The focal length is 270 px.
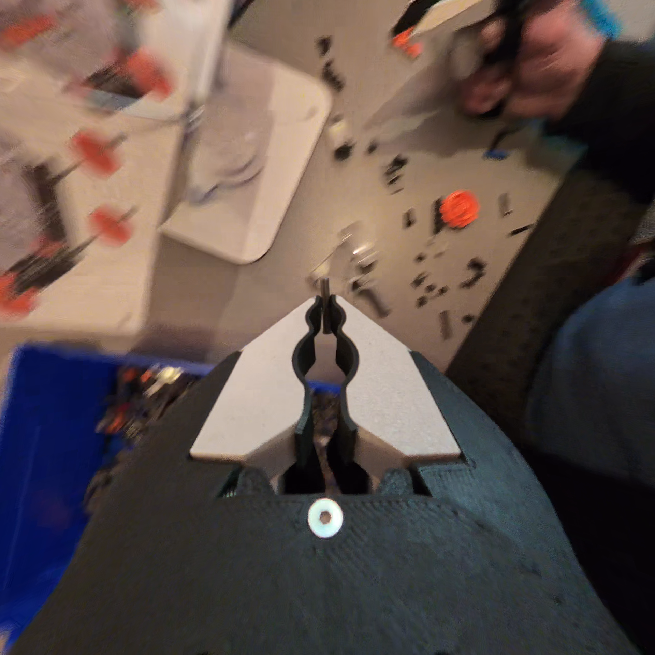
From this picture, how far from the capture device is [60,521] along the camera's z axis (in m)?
0.253

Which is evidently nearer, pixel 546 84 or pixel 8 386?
pixel 8 386

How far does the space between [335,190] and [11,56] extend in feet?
0.852

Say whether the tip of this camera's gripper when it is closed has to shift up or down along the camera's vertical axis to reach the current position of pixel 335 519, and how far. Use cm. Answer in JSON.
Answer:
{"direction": "down", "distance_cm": 5.1}

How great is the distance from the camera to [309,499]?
0.052 metres

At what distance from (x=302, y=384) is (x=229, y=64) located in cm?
40.9

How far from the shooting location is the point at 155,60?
0.404 ft

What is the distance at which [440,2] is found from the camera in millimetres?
215

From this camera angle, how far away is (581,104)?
0.899 ft

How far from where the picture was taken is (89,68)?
0.112 metres

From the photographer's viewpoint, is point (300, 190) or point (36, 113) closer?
point (36, 113)

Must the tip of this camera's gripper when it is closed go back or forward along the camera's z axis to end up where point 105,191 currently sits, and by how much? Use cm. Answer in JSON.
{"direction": "back", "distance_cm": 2.4}

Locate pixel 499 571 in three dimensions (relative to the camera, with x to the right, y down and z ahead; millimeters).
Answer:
(27, 38, 43)

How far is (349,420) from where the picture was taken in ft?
0.234

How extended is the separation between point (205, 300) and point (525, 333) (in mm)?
355

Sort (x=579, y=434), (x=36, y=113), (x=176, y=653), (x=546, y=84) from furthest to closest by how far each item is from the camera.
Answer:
(x=546, y=84) > (x=579, y=434) > (x=36, y=113) > (x=176, y=653)

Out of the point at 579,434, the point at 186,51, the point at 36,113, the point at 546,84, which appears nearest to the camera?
the point at 36,113

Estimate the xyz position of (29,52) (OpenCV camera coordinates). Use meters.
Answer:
(-0.111, -0.103, 0.102)

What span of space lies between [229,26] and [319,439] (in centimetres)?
48.4

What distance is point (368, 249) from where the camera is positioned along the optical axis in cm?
31.5

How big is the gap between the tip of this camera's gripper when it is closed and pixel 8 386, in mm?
243

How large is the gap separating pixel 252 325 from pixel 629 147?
17.38 inches

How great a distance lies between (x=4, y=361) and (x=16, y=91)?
326 millimetres

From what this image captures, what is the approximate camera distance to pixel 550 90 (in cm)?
27.5

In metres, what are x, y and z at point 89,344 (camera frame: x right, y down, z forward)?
(-0.260, 0.019, 0.301)

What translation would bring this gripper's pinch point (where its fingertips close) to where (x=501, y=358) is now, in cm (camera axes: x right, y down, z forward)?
(19.0, 5.0, 14.9)
